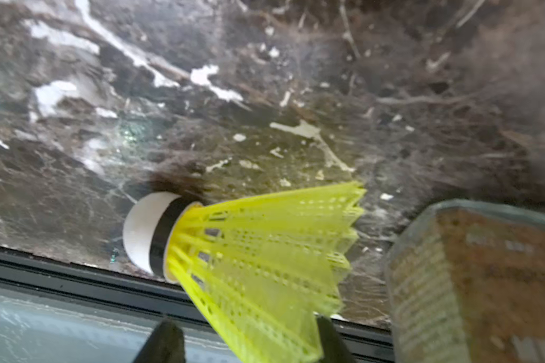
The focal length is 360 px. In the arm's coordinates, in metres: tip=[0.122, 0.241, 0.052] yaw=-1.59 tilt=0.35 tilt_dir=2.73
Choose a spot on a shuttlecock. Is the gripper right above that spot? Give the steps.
Shuttlecock: at (236, 248)
Where the gripper would land: (259, 231)
Offset right in the picture ~ -0.006 m
Offset up in the picture ~ -0.001 m
Picture right, in the arm's axes = (cos(yaw), sin(yaw)) = (cos(-1.59), sin(-1.59)) = (-0.019, -1.000)
Picture up, in the arm's axes = (-sin(yaw), cos(yaw)) = (1.000, -0.019)
Move = offset right * picture right + offset up * picture up = -0.006 * (-0.019, -1.000) + (-0.001) * (1.000, -0.019) = (-0.001, 0.006) m
Goal = tip + move = (0.122, 0.241) + (-0.001, 0.006) = (0.121, 0.247) m
Length of the move = sqrt((-0.001)**2 + 0.006**2) = 0.006 m
Lined up (within 0.02 m)? 0.006 < 0.02, so yes
